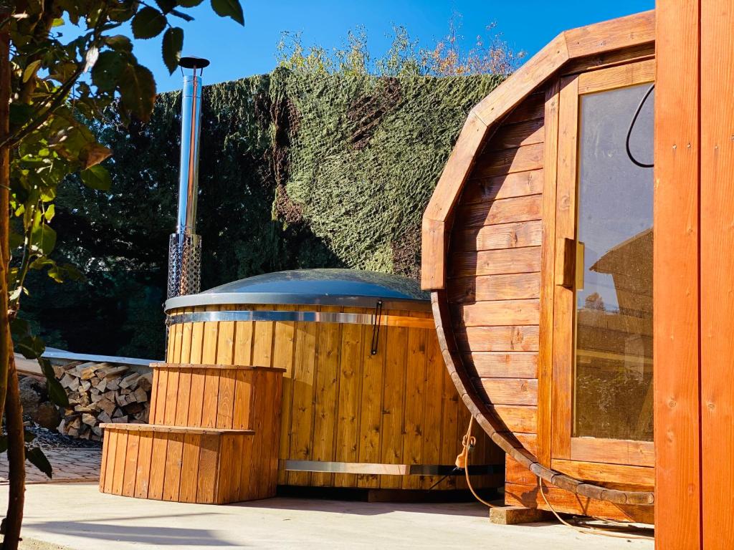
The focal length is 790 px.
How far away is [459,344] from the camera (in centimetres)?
442

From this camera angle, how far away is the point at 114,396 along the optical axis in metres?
8.40

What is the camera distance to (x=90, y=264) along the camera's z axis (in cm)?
1277

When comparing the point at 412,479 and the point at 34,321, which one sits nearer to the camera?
the point at 412,479

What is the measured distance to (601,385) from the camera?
3711 mm

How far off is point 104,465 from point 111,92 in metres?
3.84

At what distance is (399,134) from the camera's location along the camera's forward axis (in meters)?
10.7

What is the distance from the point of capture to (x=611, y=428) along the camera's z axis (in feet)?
11.9

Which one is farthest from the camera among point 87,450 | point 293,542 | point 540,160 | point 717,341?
point 87,450

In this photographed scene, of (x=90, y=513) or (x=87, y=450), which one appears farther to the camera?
(x=87, y=450)

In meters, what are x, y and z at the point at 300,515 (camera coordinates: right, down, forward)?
(-0.33, 1.18, 3.87)

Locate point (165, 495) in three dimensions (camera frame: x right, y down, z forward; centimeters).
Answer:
(-107, 118, 420)

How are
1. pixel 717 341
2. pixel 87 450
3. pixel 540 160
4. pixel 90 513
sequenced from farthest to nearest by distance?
pixel 87 450
pixel 540 160
pixel 90 513
pixel 717 341

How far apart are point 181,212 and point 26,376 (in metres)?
2.50

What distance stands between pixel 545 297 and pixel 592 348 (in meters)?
0.37

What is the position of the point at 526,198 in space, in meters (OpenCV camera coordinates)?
(0.86, -0.41, 4.25)

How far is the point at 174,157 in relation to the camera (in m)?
12.3

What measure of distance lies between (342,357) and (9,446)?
3.37m

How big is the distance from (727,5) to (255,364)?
352 cm

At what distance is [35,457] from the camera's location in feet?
4.83

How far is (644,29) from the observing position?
3.69 metres

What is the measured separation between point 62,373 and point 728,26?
8176 mm

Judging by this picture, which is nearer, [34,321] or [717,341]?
[717,341]
